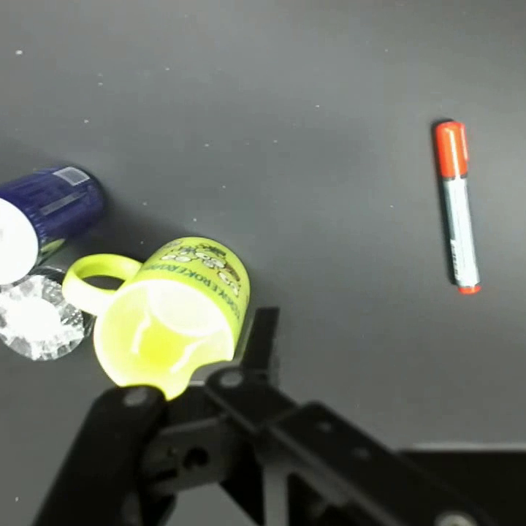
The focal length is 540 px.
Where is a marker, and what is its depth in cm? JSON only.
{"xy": [459, 212], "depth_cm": 39.8}
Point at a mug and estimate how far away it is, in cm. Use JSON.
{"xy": [197, 273], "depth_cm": 34.5}
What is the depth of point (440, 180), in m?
0.402
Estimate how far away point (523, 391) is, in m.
0.468
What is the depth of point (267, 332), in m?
0.139
